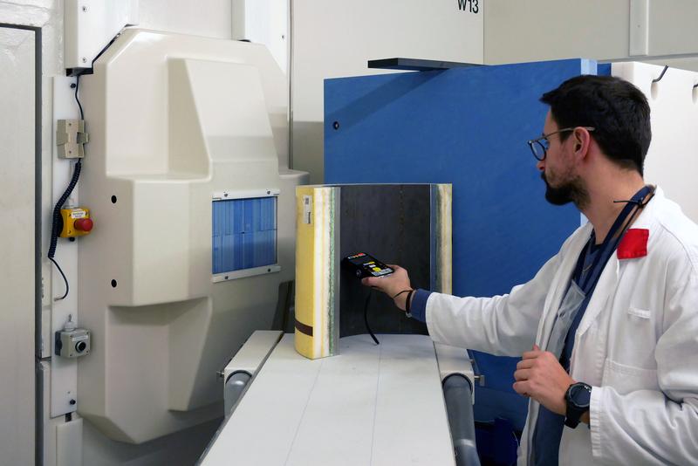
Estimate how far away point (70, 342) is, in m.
1.757
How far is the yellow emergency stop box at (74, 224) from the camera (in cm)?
173.6
